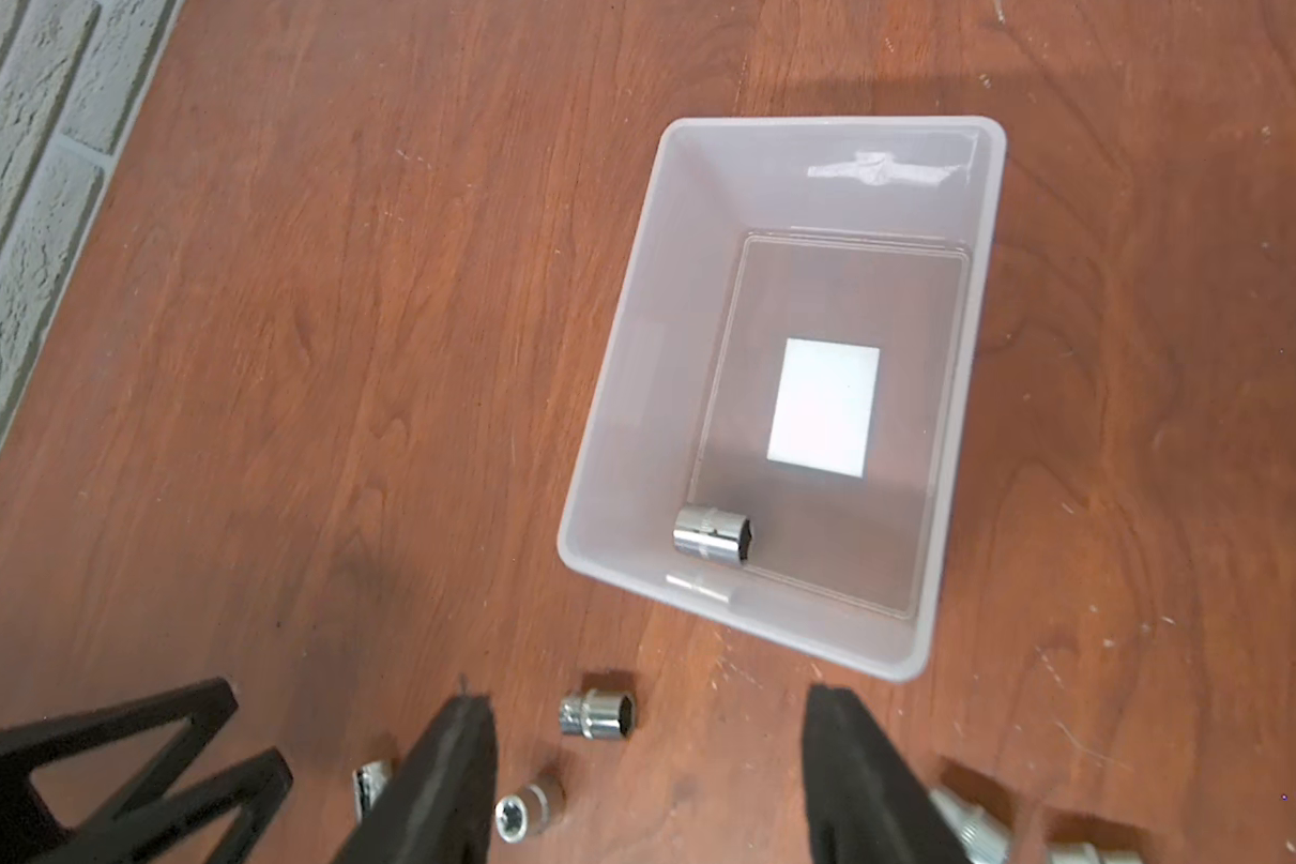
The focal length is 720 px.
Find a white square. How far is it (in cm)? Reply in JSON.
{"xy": [822, 408], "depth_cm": 27.3}
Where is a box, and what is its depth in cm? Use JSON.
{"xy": [660, 362], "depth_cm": 26.3}
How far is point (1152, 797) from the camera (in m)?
0.205
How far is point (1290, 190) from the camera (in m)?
0.233
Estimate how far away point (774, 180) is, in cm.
26.8
